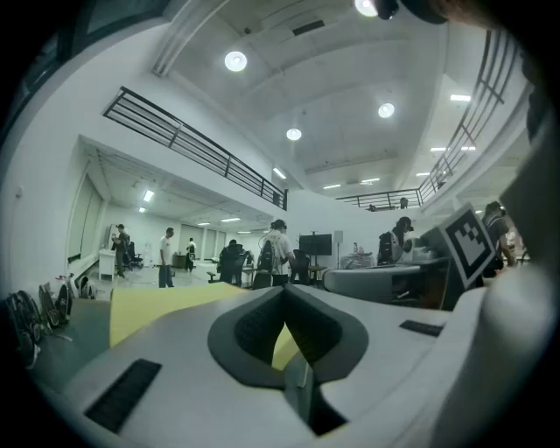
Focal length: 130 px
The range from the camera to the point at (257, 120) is 3.99 m.
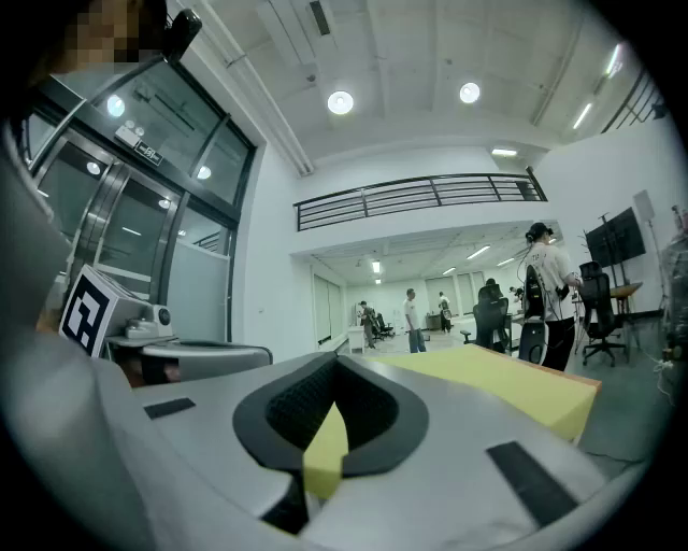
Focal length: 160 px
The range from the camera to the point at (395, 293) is 6.55 m.
